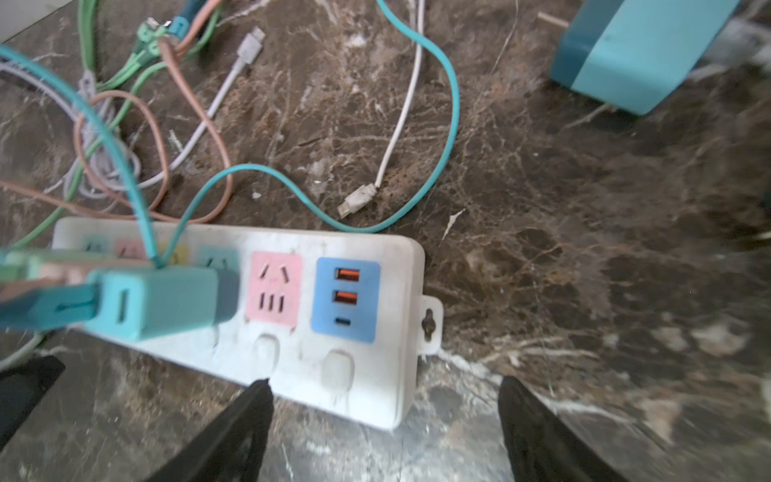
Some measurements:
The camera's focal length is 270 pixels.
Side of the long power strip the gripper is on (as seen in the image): right
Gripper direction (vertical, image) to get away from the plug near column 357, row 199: down.
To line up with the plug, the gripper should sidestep left.
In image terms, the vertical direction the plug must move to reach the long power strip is down.
